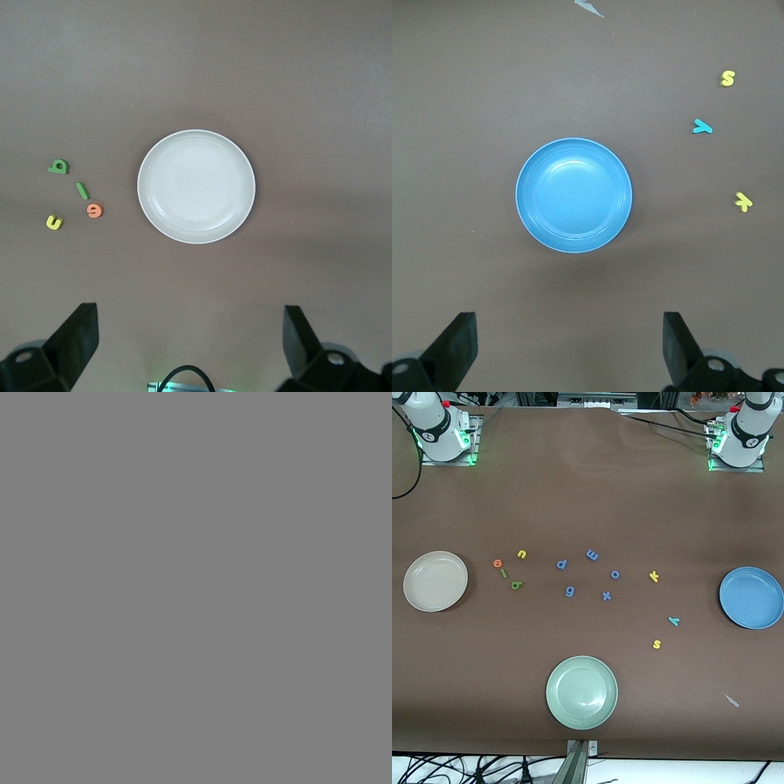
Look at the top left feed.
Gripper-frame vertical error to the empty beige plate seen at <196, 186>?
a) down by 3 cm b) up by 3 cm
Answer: b) up by 3 cm
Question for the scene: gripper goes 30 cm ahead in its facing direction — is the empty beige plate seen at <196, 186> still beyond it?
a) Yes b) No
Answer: a) Yes
